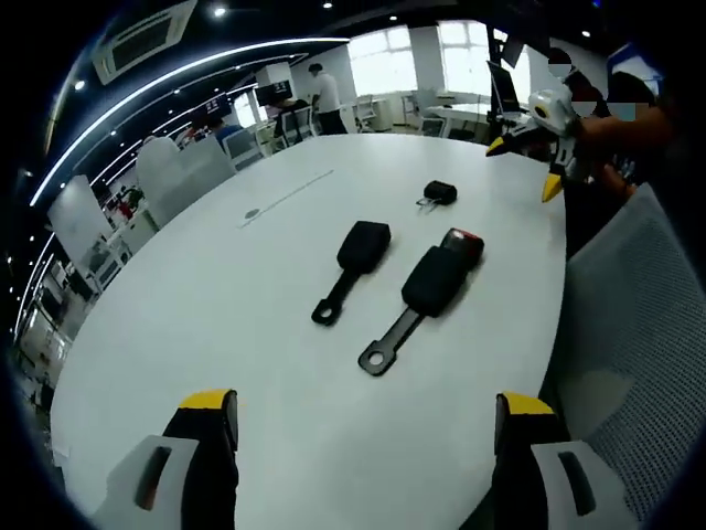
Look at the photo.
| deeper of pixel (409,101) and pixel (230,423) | pixel (409,101) |
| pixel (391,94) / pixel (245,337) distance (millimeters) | 4794 |
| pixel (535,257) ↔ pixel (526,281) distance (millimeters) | 53 |
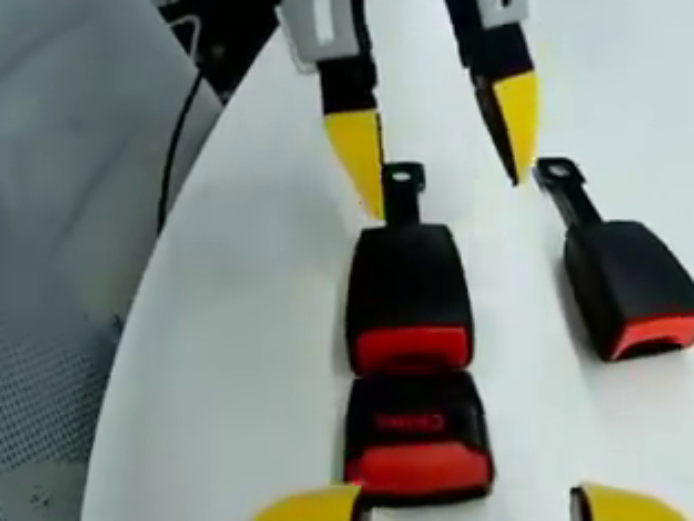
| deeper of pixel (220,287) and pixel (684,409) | pixel (220,287) |
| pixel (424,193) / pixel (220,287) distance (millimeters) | 128 |
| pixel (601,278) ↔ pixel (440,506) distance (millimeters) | 116 |
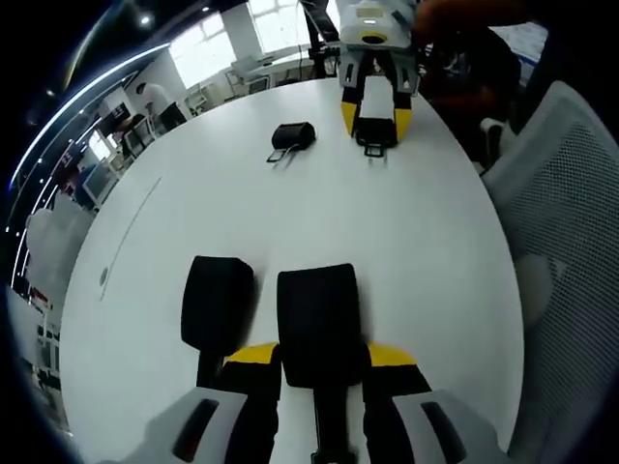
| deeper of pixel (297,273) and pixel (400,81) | pixel (400,81) |
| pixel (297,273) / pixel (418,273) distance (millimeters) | 90 |
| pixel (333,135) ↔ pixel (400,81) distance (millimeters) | 121 |
